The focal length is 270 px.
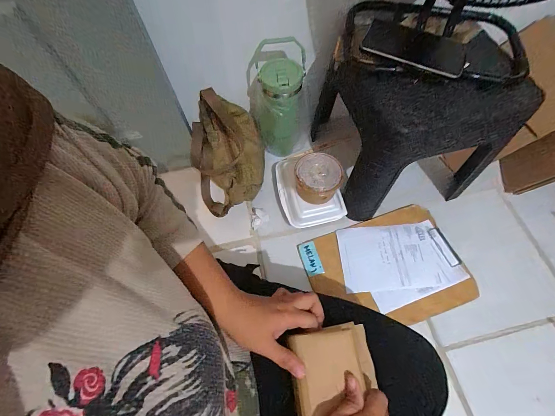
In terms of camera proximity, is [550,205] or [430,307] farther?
[550,205]

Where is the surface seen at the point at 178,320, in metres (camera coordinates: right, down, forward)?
(-0.071, 0.082, 0.193)

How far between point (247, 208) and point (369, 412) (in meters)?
0.476

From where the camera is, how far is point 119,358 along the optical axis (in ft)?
0.487

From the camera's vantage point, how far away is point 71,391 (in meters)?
0.126

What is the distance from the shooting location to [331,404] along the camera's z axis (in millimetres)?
278

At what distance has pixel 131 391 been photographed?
0.484 ft

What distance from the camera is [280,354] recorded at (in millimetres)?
297

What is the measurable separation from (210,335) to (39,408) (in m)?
0.104

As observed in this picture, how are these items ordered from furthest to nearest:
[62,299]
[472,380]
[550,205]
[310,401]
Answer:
[550,205] → [472,380] → [310,401] → [62,299]

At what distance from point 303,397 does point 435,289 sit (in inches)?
16.42

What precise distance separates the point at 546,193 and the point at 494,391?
0.482 meters

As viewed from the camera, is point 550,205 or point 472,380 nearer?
point 472,380

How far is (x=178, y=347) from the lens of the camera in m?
0.178

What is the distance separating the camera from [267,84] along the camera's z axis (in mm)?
529

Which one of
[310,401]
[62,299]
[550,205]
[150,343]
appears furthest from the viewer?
[550,205]

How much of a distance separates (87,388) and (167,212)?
21.6cm

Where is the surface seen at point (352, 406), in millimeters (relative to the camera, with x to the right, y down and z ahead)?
(76, 202, 269)

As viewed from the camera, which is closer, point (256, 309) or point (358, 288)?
point (256, 309)

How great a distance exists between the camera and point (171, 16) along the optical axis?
1.741 feet

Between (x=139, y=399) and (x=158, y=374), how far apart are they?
0.051ft

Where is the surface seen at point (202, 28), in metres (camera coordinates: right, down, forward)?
(-0.162, -0.388, 0.577)

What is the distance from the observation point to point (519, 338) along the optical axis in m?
0.532
